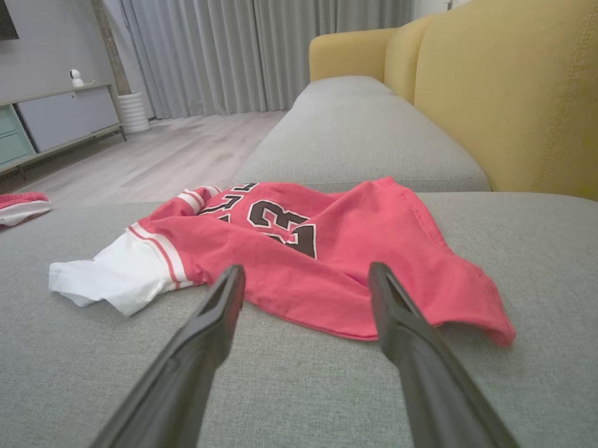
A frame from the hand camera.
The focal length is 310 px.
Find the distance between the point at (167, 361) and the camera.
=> 2.6 in.
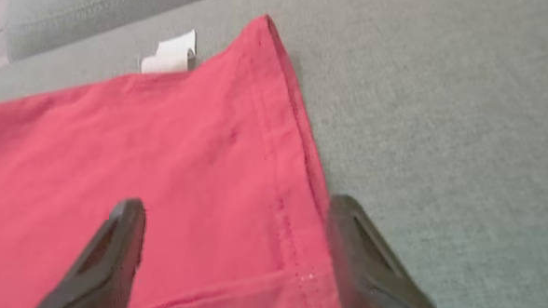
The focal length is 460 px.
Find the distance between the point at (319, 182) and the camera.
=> 7.0 in.
